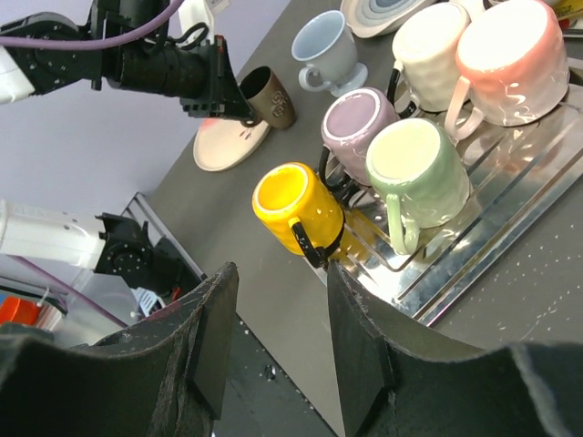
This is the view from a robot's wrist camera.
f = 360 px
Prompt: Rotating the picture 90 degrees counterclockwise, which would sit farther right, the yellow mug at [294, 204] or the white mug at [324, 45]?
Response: the yellow mug

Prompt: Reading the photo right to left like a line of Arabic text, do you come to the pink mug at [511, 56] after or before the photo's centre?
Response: before

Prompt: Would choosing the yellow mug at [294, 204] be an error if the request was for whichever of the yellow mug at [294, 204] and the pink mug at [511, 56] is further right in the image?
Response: yes

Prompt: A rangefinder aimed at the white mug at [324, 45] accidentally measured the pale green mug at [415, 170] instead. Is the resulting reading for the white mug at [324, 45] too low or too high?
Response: too low

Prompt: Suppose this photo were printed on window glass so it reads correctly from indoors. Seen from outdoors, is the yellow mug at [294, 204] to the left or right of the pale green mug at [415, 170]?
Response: right

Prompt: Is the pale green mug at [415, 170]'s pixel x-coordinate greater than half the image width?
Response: yes

